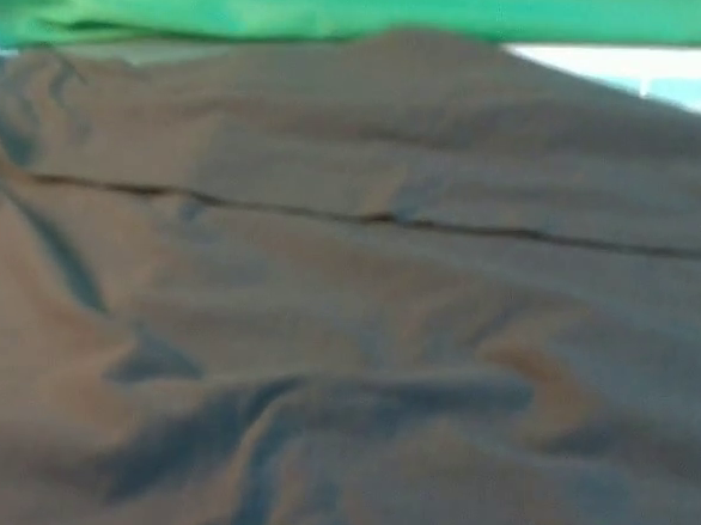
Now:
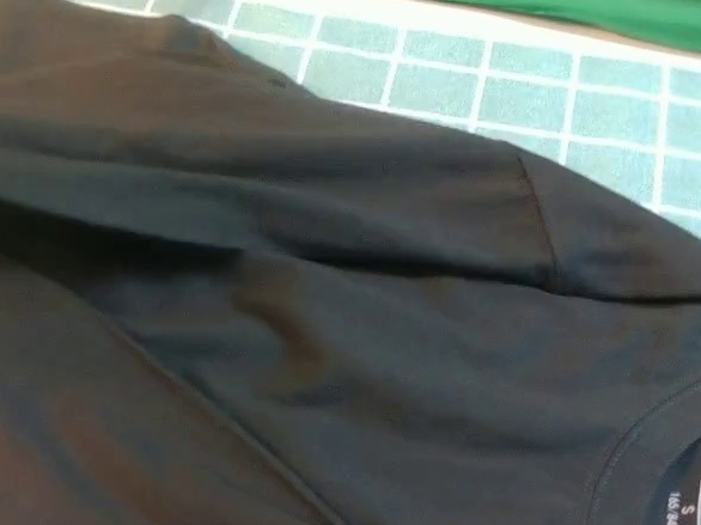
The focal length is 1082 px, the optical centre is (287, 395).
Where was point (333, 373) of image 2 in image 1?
[598, 418]
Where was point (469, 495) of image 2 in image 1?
out of view
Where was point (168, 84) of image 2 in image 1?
[397, 152]
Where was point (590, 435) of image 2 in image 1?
out of view
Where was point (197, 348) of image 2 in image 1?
[442, 401]
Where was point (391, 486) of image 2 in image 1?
out of view
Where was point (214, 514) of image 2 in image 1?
out of view
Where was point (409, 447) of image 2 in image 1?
[698, 495]
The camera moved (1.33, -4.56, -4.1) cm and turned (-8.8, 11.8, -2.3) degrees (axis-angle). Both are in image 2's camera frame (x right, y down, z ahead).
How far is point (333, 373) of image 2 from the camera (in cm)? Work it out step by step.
Same point in image 1: (598, 418)
Lens distortion: small
With the camera's turn undone = (598, 418) rotated by (8.8, -11.8, 2.3) degrees = (370, 260)
Shift in y = 260 - 373 = -113 px
Pixels from centre = 260 - 395 = -135 px
Depth = (focal length * move down - pixels from centre * move ahead) / shift = (1082 * (-4.56) - (-135) * (-4.1)) / (-113) = (-4933.92 - 553.5) / (-113) = -5487.42 / (-113) = 48.6 cm
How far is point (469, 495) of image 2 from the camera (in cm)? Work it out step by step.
Same point in image 1: out of view, so can't triangulate
Depth ~ 45.9 cm
